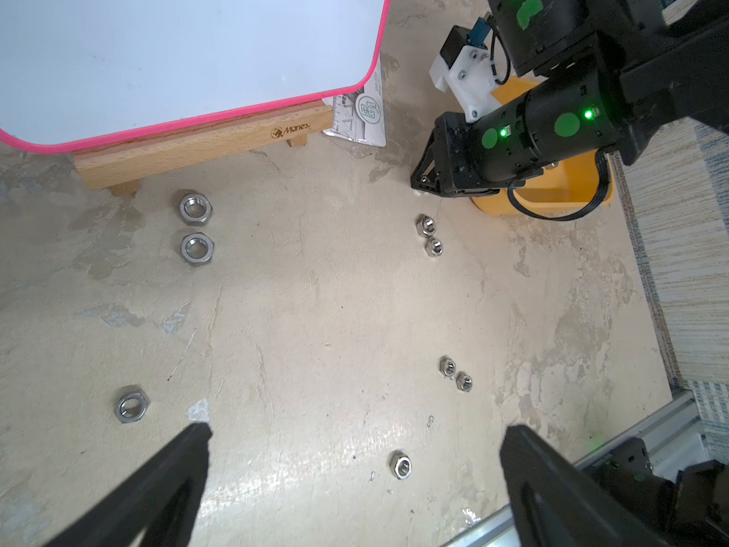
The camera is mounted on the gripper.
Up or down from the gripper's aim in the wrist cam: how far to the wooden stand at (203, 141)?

6.4 centimetres up

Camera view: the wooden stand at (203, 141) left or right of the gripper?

Left

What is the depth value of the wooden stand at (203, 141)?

About 21.8 centimetres

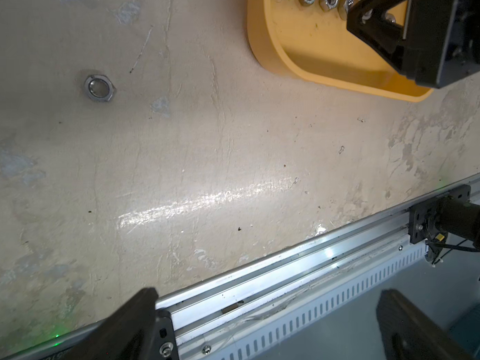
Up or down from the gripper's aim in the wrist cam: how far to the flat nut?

5.9 centimetres up

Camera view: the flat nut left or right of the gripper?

Left

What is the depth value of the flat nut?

About 18.1 centimetres

